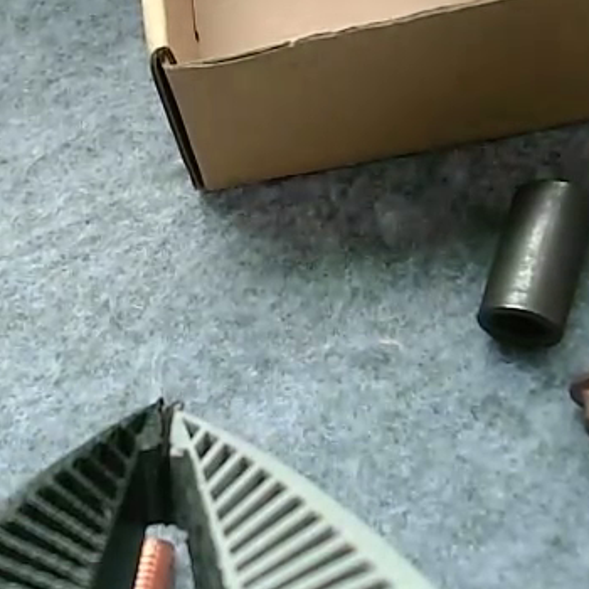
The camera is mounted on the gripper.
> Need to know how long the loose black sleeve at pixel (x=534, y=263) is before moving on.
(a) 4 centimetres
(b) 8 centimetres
a
